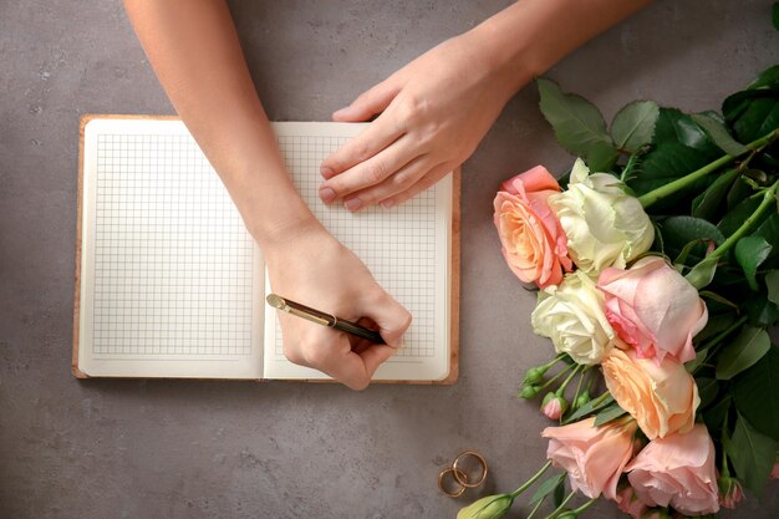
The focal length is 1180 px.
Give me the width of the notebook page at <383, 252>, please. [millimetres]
147
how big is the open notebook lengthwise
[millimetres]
274
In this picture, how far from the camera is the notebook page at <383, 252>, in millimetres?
852
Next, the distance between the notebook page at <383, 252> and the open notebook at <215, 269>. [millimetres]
122
